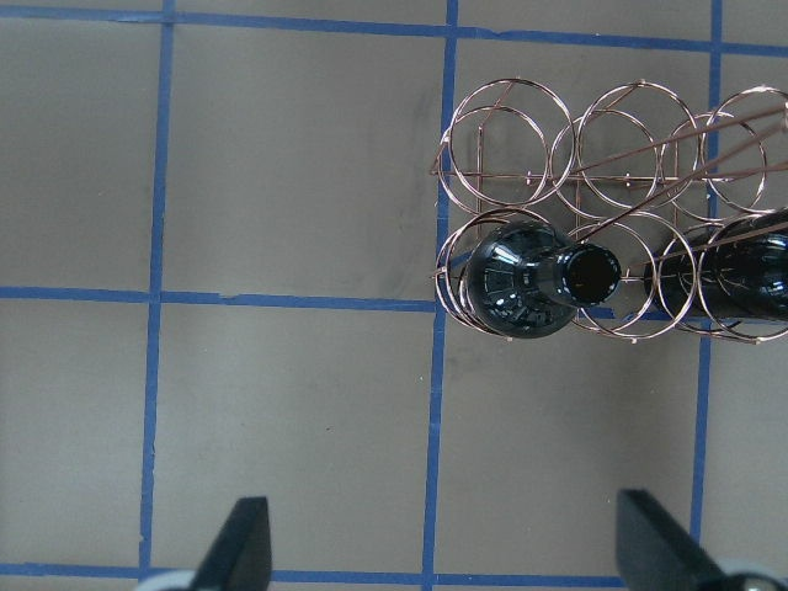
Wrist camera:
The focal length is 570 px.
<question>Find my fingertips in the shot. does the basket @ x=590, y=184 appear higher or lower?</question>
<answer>Higher.</answer>
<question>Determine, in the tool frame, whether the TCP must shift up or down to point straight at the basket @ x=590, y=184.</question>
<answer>Up.</answer>
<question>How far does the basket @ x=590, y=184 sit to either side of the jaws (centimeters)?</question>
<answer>Right 15.3 centimeters.</answer>
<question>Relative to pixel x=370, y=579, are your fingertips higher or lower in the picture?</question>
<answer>Higher.</answer>
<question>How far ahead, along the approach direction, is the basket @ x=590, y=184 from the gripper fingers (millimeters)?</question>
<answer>340 millimeters.</answer>
